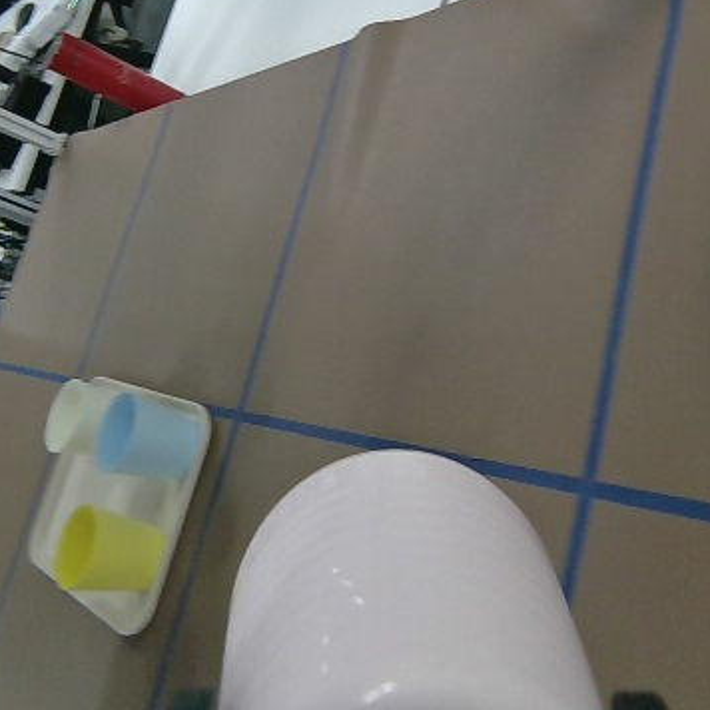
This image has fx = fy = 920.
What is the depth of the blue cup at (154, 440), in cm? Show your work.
Physical span ≈ 9.8 cm
Endpoints: (100, 426), (198, 452)
Apparent span = √((198 - 100)² + (452 - 426)²) = 101 px
Distance from the camera = focal length · physical span / apparent span = 920 · 9.8 / 101 = 89.3 cm
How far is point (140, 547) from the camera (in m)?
0.843
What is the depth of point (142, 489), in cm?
94.5
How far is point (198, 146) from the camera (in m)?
1.155
